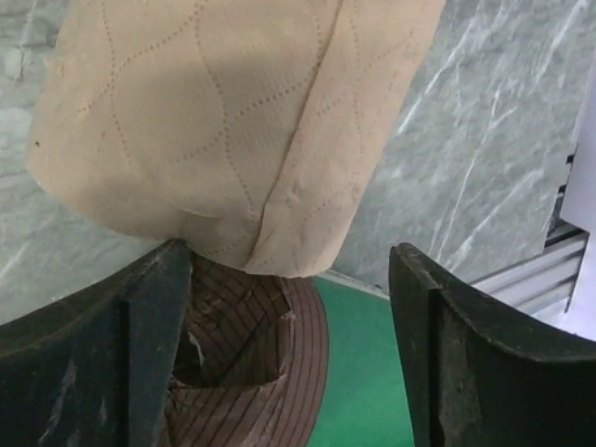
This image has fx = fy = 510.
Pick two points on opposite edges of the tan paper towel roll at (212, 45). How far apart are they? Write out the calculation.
True span ≈ 10.1 cm
Edges: (70, 1), (399, 104)
Span in pixels = sqrt((399 - 70)^2 + (104 - 1)^2) = 345 px
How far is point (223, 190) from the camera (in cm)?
12.8
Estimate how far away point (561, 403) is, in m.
0.056
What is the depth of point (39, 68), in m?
0.191
